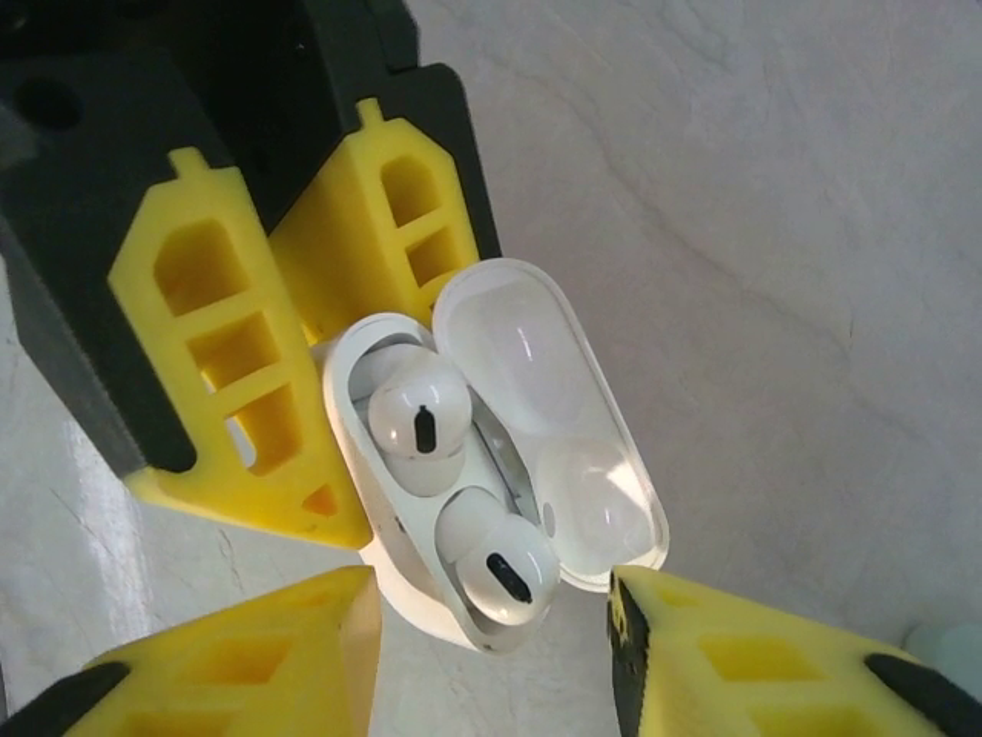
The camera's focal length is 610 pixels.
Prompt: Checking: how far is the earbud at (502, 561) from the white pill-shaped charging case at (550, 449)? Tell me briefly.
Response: Somewhere around 1.9 cm.

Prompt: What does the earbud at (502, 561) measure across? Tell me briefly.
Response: Probably around 2.1 cm.

